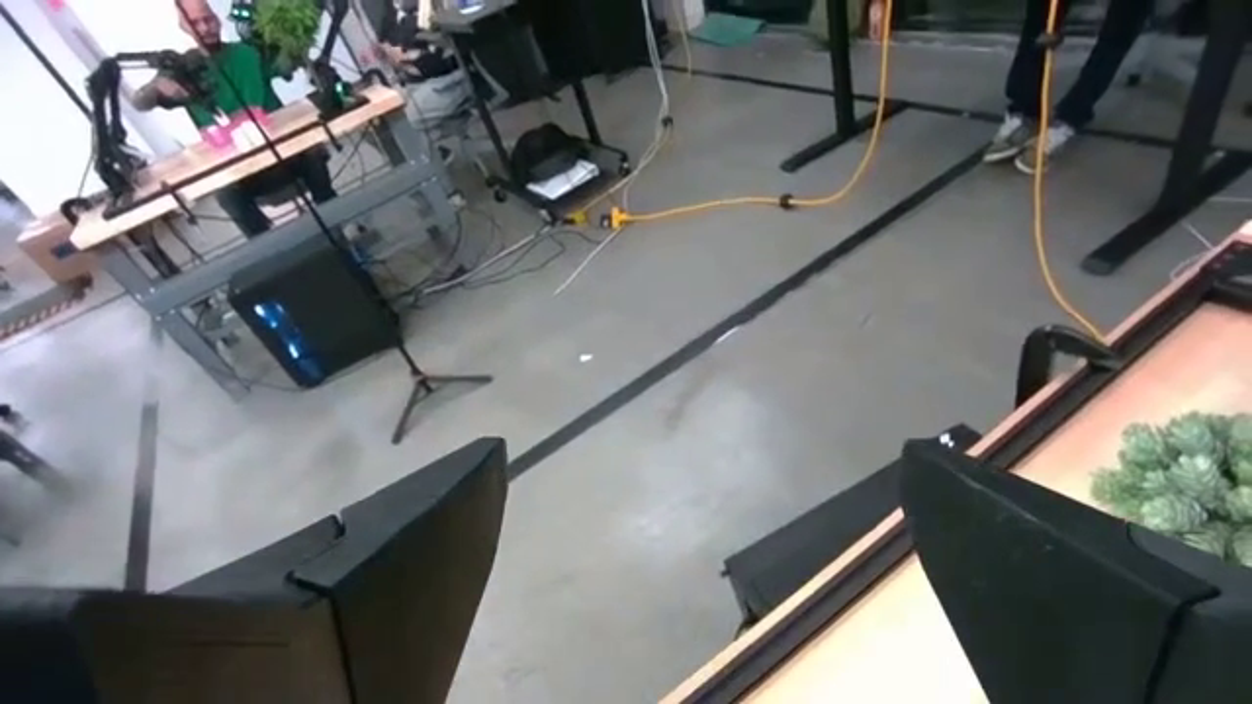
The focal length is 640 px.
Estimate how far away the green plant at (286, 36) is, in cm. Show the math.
Physical size ≈ 18.6 cm
Edges: (259, 36), (315, 36)
Size in pixels = 315 - 259 = 56 px
Distance from the camera = focal length · physical size / size in pixels = 640 · 18.6 / 56 = 212.6 cm
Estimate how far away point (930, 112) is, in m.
2.961
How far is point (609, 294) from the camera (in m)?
2.505
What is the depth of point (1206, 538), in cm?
36.5
